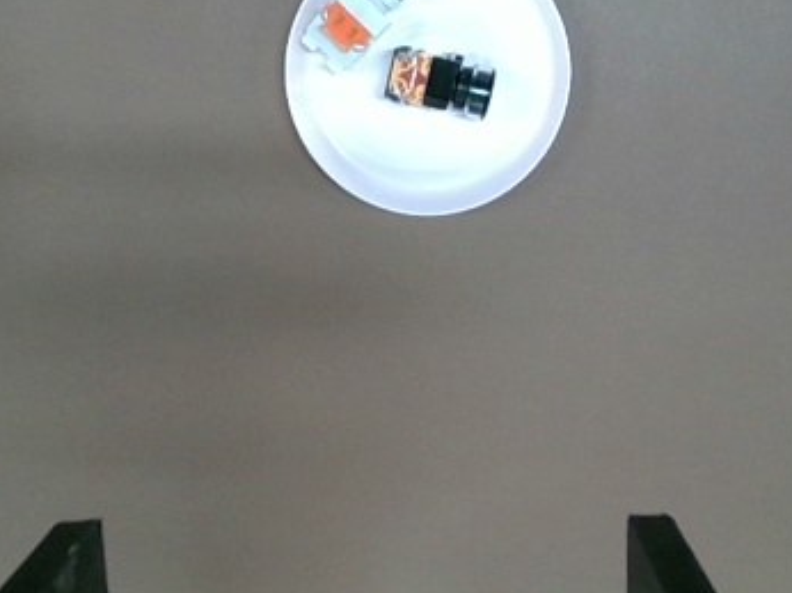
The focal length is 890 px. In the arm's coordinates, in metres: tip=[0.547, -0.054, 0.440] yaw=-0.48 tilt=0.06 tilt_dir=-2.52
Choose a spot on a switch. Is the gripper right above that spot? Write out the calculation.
Switch: at (438, 88)
Where the gripper would land: (419, 190)
Gap right in the picture ≈ 0.013 m
Gap up in the picture ≈ 0.069 m
Picture right, in the arm's axes = (cos(yaw), sin(yaw)) = (cos(-0.48), sin(-0.48)) = (0.887, -0.462)
Picture up, in the arm's axes = (-sin(yaw), cos(yaw)) = (0.462, 0.887)
Move = gap right * picture right + gap up * picture up = 0.013 * (0.887, -0.462) + 0.069 * (0.462, 0.887) = (0.043, 0.055) m
Target = tip + move = (0.547, -0.054) + (0.043, 0.055) = (0.590, 0.001) m
Distance to move = sqrt(0.043^2 + 0.055^2) = 0.070 m
Lined up (within 0.02 m)? 0.070 >= 0.02, so no
